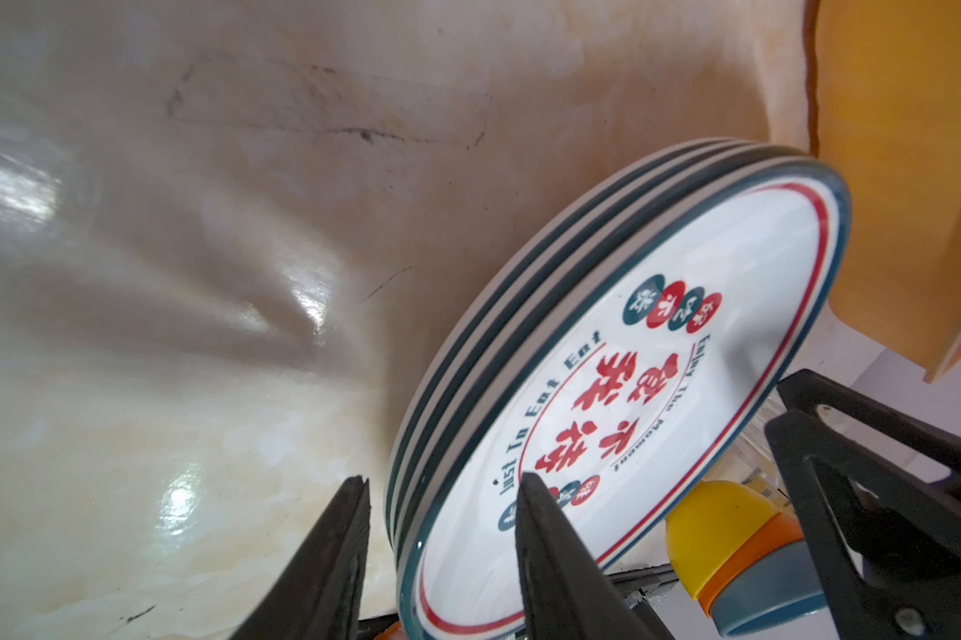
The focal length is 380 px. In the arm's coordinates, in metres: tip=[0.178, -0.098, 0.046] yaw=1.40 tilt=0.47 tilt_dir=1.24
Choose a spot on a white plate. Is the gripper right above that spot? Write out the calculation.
White plate: pixel (747, 236)
Where the gripper would land: (433, 503)
Offset right in the picture ≈ 0.116 m
Offset up in the picture ≈ 0.041 m
Picture right, in the arm's axes = (cos(yaw), sin(yaw)) = (cos(1.40), sin(1.40)) = (0.170, 0.985)
Picture up, in the arm's axes = (-sin(yaw), cos(yaw)) = (-0.985, 0.170)
Move = offset right * picture right + offset up * picture up = 0.116 * (0.170, 0.985) + 0.041 * (-0.985, 0.170) = (-0.021, 0.121) m
Goal = tip + move = (0.178, -0.098) + (-0.021, 0.121) = (0.157, 0.023) m
Distance to move = sqrt((-0.021)^2 + 0.121^2) = 0.123 m
Lined up (within 0.02 m)? 0.123 >= 0.02, so no
